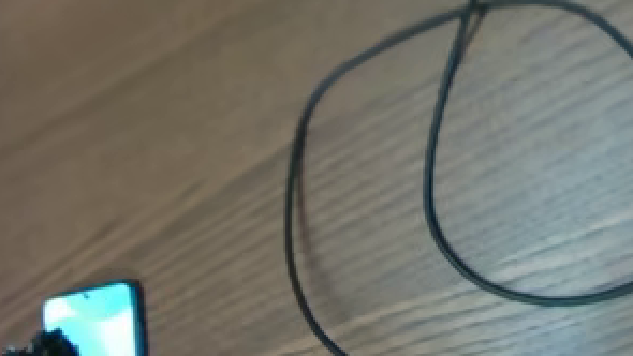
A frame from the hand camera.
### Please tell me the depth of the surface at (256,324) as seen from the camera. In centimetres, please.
44.4 centimetres.

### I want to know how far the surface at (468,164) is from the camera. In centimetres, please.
39.3 centimetres.

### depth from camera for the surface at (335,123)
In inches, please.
17.2 inches.

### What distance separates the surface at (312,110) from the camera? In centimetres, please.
44.5 centimetres.

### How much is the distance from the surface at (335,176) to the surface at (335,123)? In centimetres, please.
3.4 centimetres.

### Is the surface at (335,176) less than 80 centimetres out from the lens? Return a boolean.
True

